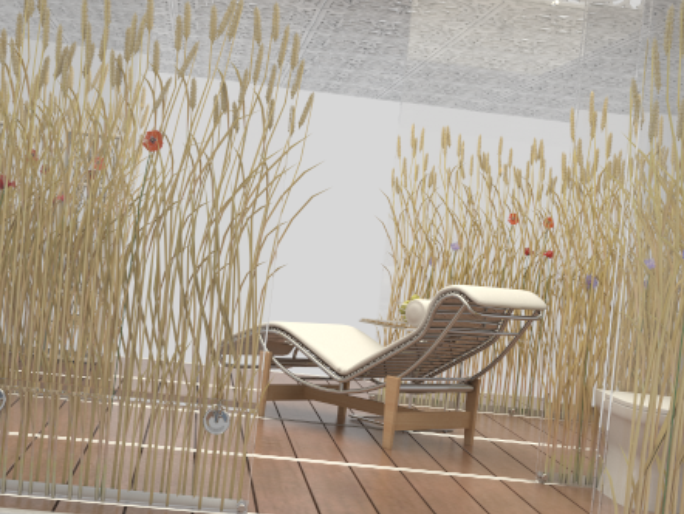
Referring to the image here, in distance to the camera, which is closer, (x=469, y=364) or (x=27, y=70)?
(x=27, y=70)

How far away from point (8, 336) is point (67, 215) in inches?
17.2

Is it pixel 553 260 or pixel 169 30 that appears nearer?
pixel 169 30

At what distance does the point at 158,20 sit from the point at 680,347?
2083mm

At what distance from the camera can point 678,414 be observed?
3456 mm

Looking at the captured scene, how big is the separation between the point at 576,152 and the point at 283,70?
72.9 inches

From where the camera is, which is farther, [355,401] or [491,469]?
[355,401]

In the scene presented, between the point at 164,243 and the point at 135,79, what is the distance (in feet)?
1.81

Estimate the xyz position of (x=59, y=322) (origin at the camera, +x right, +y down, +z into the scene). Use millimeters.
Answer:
(-927, 215, 4530)

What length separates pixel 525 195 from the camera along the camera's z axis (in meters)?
8.49

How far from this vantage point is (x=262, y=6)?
15.0 ft

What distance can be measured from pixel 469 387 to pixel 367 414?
103 centimetres

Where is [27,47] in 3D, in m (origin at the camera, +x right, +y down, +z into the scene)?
(-1.04, -0.69, 4.50)

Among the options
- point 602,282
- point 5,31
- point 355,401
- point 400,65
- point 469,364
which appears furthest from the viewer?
point 400,65

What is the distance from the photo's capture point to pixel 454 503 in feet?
17.3

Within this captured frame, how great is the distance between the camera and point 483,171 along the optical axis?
8.47 m

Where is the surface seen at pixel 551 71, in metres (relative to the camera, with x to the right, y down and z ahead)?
(1.31, -1.15, 8.50)

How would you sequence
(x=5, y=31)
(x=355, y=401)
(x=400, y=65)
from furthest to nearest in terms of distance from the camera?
(x=400, y=65) > (x=355, y=401) > (x=5, y=31)

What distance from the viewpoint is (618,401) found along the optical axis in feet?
11.3

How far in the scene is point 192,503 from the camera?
459cm

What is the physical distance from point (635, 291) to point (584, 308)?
2.57m

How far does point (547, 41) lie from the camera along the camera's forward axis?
8.49 metres

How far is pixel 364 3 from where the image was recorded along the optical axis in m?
10.5
